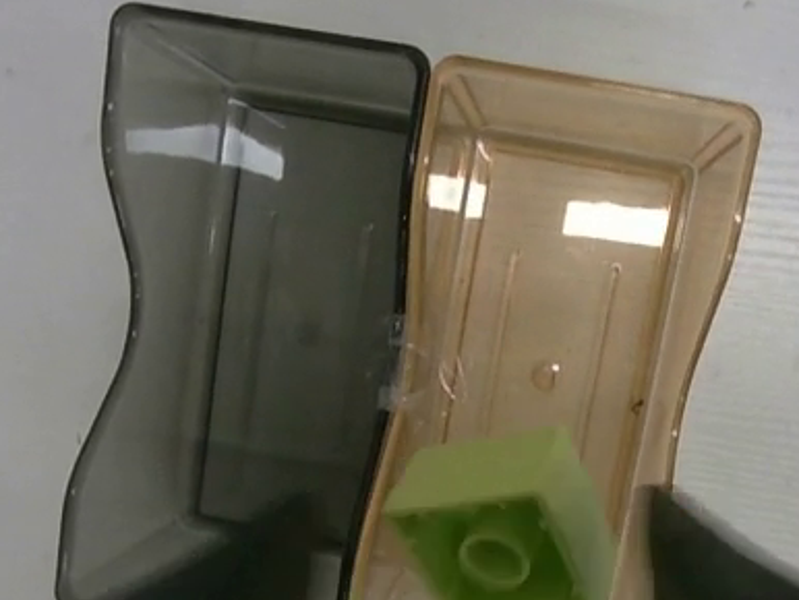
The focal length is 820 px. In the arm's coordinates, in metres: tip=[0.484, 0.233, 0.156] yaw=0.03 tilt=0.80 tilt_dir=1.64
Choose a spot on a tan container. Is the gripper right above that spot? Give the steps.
Tan container: pixel (580, 201)
Going straight down, the gripper lands at: (513, 431)
Error right in the picture ~ 0.022 m
Error up in the picture ~ 0.073 m
Picture right, in the arm's axes = (cos(yaw), sin(yaw)) = (cos(0.03), sin(0.03)) = (1.000, 0.030)
Picture up, in the arm's axes = (-sin(yaw), cos(yaw)) = (-0.030, 1.000)
Move = error right * picture right + error up * picture up = 0.022 * (1.000, 0.030) + 0.073 * (-0.030, 1.000) = (0.020, 0.074) m
Target = tip + move = (0.484, 0.233) + (0.020, 0.074) = (0.504, 0.307) m
Length of the move = sqrt(0.020**2 + 0.074**2) = 0.077 m
Lined up (within 0.02 m)? 0.077 >= 0.02, so no
